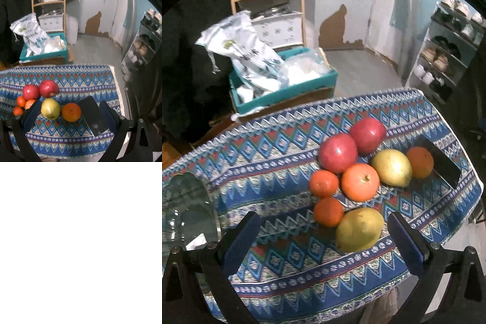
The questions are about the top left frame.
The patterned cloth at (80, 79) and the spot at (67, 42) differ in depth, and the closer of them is the patterned cloth at (80, 79).
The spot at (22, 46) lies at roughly 46 centimeters from the camera.
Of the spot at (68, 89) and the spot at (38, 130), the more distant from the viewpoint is the spot at (68, 89).
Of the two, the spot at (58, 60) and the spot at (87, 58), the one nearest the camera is the spot at (58, 60).
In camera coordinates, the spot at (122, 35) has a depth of 116 centimeters.
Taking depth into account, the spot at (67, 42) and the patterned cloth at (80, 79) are 95 centimeters apart.
